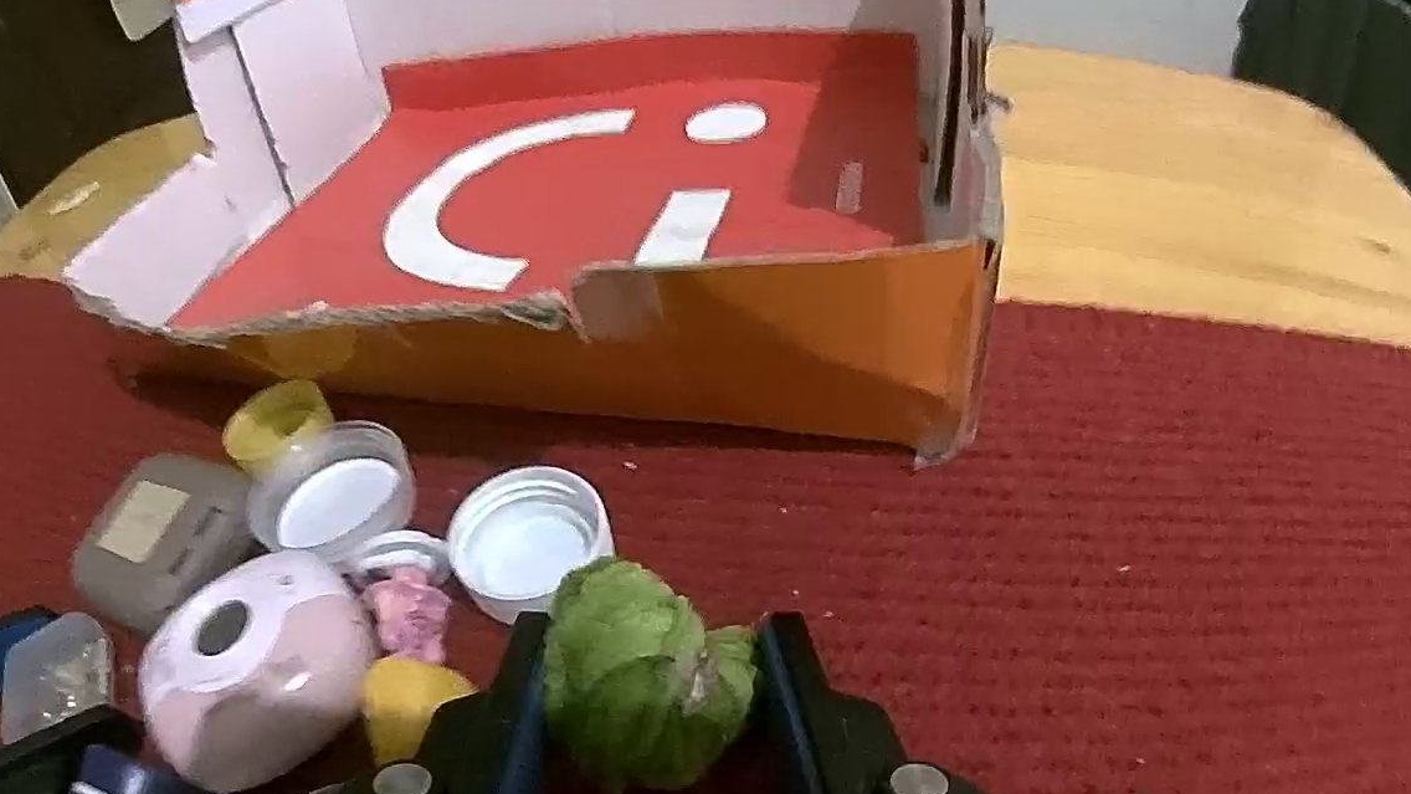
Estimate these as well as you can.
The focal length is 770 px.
Question: If this photo were cropped to just its right half, would most of the white label at (152, 508) survive the crop?
Answer: no

Question: In a vertically flipped version of this photo, is the white label at (152, 508) on the right or left?
Answer: left

